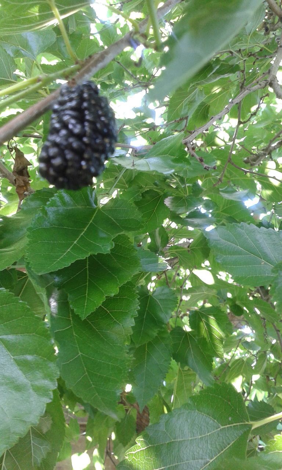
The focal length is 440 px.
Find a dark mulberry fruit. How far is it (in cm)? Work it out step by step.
Location: (77, 137)
Endpoints: (64, 188), (92, 83)
Apparent size = √((92 − 64)² + (188 − 83)²) = 109 px
True size ≈ 2.5 cm
Depth = focal length × true size / apparent size = 440 × 2.5 / 109 = 10.1 cm
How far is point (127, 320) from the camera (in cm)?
13.8
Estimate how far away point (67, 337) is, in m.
0.132
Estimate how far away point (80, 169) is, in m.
0.099
